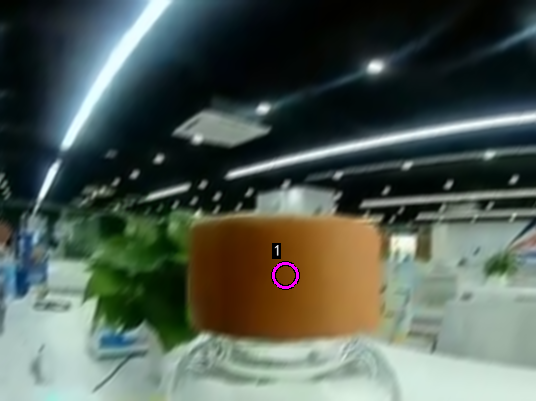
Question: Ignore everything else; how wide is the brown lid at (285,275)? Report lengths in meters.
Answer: 0.027 meters

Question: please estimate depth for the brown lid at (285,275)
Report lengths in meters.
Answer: 0.074 meters

